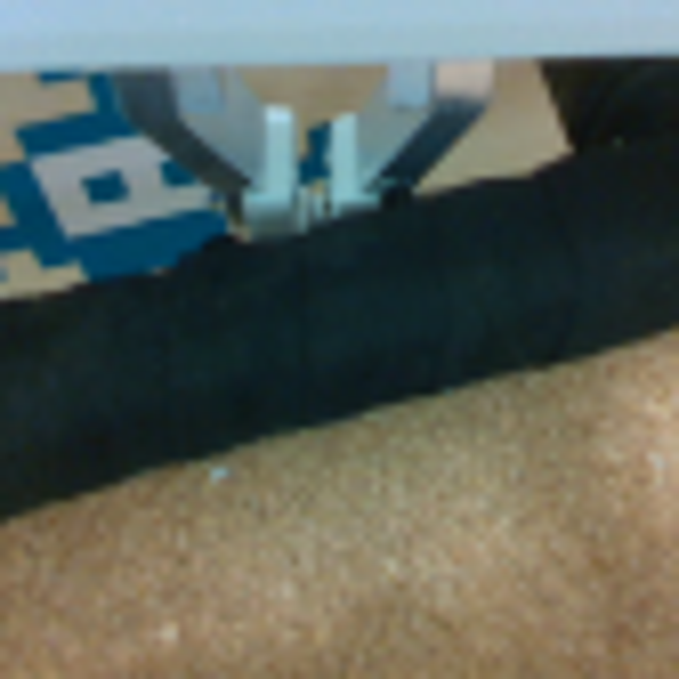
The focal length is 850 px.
(1) depth of the point at [60, 513]
In metres, please. Digits only.
Solution: 0.271
(2) depth of the point at [472, 392]
In metres, please. Digits only.
Solution: 0.290
